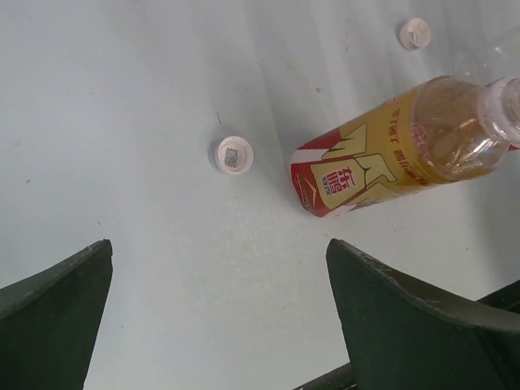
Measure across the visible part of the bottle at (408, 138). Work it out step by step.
Real size ≈ 5.7 cm
Opposite edges: (397, 97), (422, 189)
Size in pixels = √((422 - 397)² + (189 - 97)²) = 95 px
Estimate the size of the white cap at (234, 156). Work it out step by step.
Real size ≈ 3.1 cm
Opposite edges: (234, 136), (234, 173)
Size in pixels = 173 - 136 = 37 px
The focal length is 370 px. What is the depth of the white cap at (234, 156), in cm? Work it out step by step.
Depth = focal length × real size / size in pixels = 370 × 3.1 / 37 = 31.0 cm
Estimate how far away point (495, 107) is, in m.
0.178
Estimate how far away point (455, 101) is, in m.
0.190
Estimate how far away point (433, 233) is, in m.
0.374
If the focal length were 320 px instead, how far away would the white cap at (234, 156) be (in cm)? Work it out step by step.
Depth = focal length × real size / size in pixels = 320 × 3.1 / 37 = 26.8 cm
